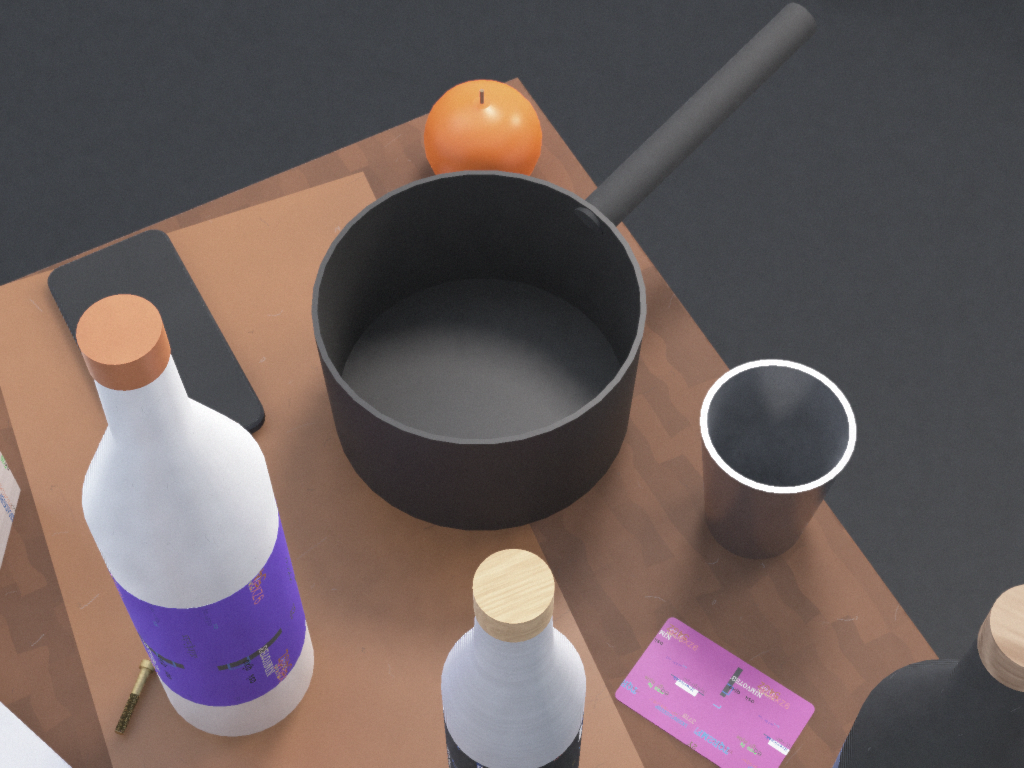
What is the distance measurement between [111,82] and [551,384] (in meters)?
1.516

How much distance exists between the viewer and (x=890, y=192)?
85.19 inches

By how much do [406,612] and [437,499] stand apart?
6.0cm

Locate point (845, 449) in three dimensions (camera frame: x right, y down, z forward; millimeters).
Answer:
(161, 32, 802)

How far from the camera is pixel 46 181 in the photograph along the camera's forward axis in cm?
217.5

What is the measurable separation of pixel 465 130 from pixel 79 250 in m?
1.277

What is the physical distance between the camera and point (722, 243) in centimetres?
212.0

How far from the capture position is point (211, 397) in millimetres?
914

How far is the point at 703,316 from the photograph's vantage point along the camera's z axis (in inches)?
81.07

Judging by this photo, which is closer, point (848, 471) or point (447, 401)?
point (447, 401)

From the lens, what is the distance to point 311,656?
2.720 ft

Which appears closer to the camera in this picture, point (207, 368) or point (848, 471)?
point (207, 368)

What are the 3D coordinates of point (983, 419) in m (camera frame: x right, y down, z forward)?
(0.562, 0.042, 1.979)

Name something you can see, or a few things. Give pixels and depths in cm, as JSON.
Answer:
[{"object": "bolt", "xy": [134, 695], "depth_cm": 82.4}, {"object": "bottle", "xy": [190, 533], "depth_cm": 65.3}]

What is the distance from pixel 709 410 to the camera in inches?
32.10

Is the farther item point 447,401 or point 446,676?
point 447,401

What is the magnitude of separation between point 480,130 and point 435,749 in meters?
0.351

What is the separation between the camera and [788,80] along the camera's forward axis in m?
2.268
